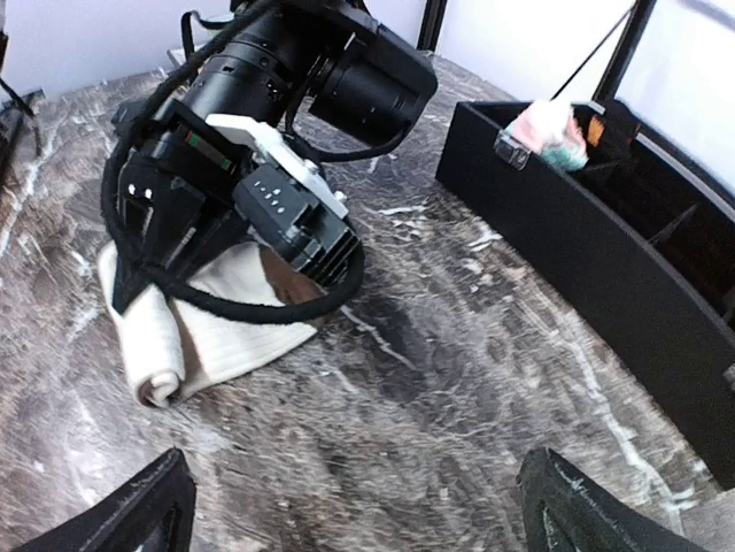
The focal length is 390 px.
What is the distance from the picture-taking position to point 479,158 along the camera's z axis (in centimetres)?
28.8

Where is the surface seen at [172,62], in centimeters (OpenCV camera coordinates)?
(-28.4, -33.0, 50.1)

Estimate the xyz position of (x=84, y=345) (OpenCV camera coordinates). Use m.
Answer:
(-0.151, 0.038, 0.181)

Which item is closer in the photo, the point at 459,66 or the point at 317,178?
the point at 317,178

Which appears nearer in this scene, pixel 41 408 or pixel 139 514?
pixel 139 514

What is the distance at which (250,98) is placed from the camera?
0.601ft

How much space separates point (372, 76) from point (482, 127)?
0.111 meters

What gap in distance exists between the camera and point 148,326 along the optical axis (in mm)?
169

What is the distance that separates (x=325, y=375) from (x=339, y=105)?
0.149 m

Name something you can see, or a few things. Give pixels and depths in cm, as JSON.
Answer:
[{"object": "sock", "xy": [236, 334], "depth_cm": 19.5}, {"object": "black box", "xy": [563, 219], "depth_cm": 24.0}]

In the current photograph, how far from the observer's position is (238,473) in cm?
15.5

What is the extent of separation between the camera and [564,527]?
73 millimetres

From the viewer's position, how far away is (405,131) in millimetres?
221

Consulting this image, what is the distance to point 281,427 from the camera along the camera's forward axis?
173mm

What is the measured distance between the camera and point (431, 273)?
0.847 ft

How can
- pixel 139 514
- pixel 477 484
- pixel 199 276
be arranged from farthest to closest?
pixel 199 276
pixel 477 484
pixel 139 514

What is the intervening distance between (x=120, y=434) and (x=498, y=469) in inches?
7.30

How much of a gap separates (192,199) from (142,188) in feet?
0.085
